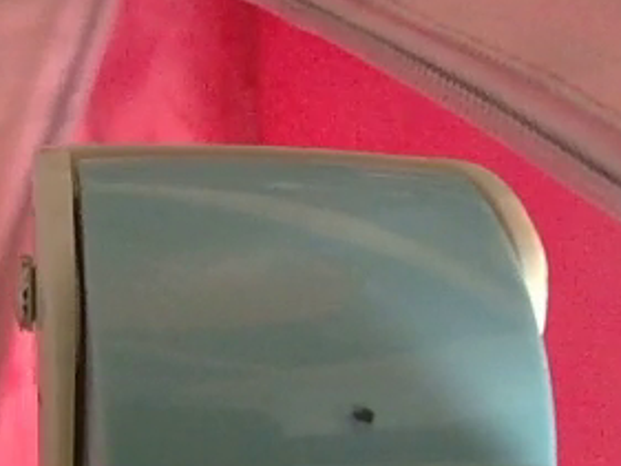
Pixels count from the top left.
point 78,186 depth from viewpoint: 0.07 metres.
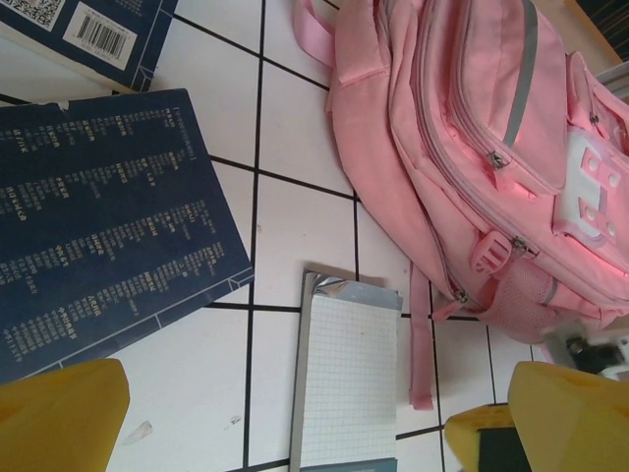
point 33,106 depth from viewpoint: 0.19 metres.
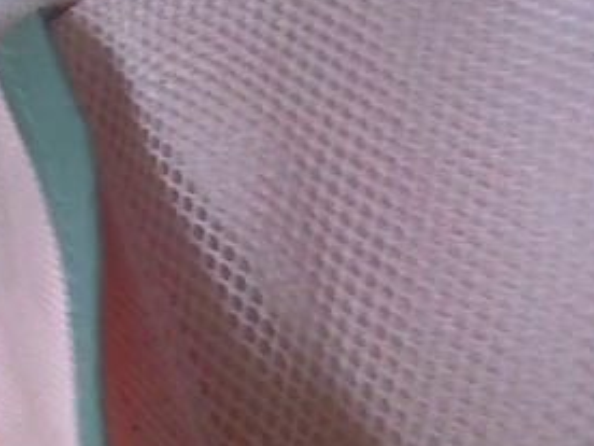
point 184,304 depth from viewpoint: 0.10 metres.
